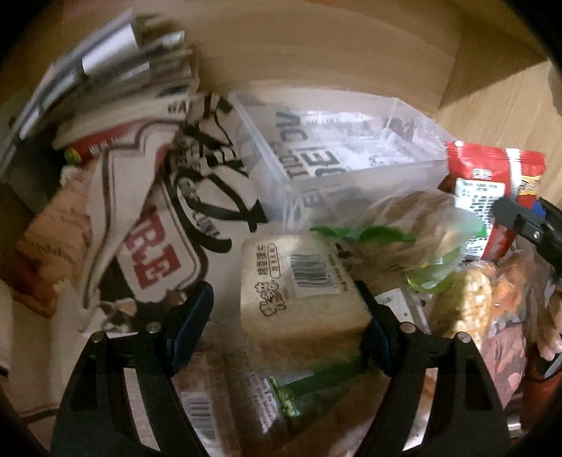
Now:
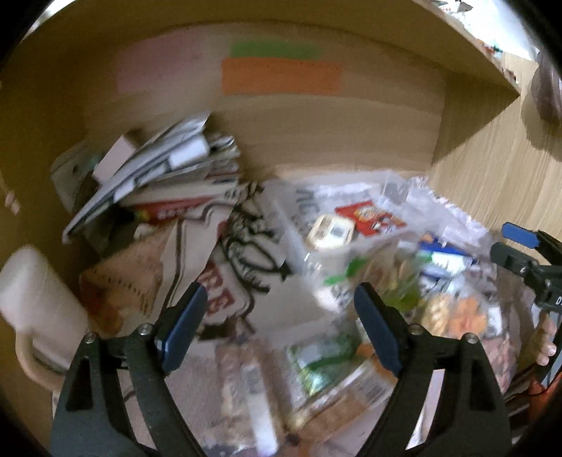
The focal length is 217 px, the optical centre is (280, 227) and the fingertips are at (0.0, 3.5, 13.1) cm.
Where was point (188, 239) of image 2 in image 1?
[117, 176]
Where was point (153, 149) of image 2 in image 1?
[65, 58]
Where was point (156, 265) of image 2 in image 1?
[82, 219]
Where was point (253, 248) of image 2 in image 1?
[211, 184]
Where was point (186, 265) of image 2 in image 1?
[117, 214]
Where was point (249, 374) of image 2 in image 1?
[193, 405]
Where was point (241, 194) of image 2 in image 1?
[192, 106]
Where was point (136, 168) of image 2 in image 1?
[43, 86]
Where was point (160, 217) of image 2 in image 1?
[93, 156]
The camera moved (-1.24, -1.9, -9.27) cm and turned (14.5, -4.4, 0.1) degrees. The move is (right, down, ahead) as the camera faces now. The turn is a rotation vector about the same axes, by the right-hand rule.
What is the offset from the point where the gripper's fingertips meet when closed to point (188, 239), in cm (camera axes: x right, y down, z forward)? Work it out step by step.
Same point in image 1: (117, 176)
Lens distortion: too large to triangulate
Estimated depth ≈ 24.9 cm
Right of the camera ≈ -11.4 cm
Down from the camera ≈ 1.4 cm
From the fingertips = (right, down, depth) − fingertips = (-11.4, 1.4, 24.9) − (0.0, 3.5, 13.1) = (-11.4, -2.1, 11.8) cm
Would the fingertips close on that exact spot? no
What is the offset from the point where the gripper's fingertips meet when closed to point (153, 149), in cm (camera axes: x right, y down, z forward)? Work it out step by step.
Same point in image 1: (65, 58)
Lens distortion: too large to triangulate
Estimated depth ≈ 19.1 cm
Right of the camera ≈ -13.5 cm
Down from the camera ≈ -8.4 cm
From the fingertips = (right, down, depth) − fingertips = (-13.5, -8.4, 19.1) − (0.0, 3.5, 13.1) = (-13.5, -11.9, 6.0) cm
Would the fingertips close on that exact spot? no
